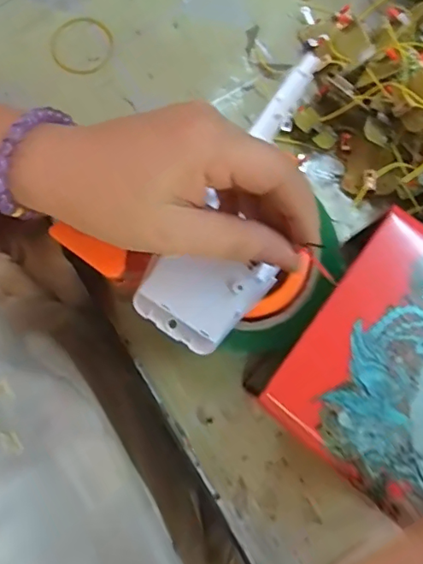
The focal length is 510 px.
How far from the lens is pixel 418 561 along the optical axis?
0.633ft

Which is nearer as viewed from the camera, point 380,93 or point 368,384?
point 368,384

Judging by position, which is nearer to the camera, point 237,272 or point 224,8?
point 237,272

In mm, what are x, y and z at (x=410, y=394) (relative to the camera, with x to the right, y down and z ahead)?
(87, 46, 251)

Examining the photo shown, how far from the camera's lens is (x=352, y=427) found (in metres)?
0.248

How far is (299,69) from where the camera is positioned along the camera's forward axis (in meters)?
0.269

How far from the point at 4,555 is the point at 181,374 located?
134 mm

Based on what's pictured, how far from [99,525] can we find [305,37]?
0.340 metres

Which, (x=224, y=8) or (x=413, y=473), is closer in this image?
(x=413, y=473)

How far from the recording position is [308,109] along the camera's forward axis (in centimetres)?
34.5

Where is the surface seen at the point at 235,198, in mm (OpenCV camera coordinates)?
(12, -43, 253)

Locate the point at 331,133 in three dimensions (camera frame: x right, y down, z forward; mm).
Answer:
(84, -104, 348)

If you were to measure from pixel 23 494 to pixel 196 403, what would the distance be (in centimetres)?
11.0

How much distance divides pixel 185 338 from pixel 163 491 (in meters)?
0.161

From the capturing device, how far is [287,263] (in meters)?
0.234

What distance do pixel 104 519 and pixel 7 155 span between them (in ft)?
0.689

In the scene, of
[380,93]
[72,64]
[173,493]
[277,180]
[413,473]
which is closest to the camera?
[277,180]

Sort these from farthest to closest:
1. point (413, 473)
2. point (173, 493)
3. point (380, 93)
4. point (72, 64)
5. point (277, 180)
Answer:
point (173, 493) > point (72, 64) > point (380, 93) > point (413, 473) > point (277, 180)

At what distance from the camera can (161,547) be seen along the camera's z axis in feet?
1.128

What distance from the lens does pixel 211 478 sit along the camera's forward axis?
0.332 m

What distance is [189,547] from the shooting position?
39.1 centimetres

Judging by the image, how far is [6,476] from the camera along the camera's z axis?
26.2 centimetres

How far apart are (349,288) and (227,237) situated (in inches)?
2.86
